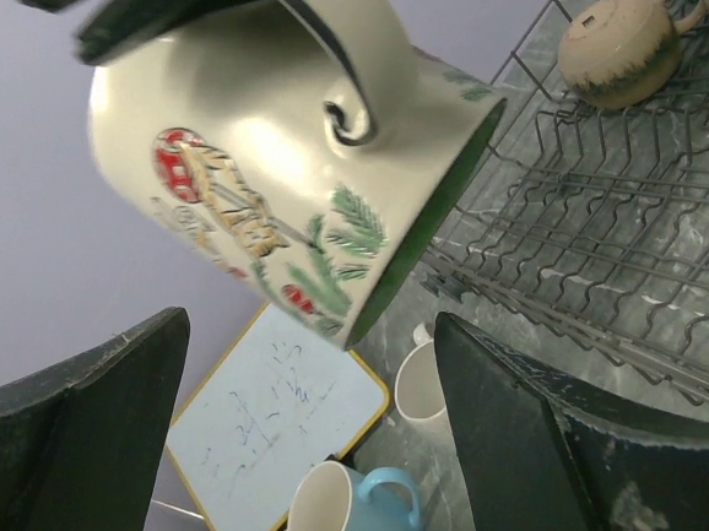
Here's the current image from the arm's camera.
> Want to know: the light blue cup at (325, 530) or the cream-white mug at (282, 131), nearer the gripper tips?
a: the light blue cup b: the cream-white mug
b
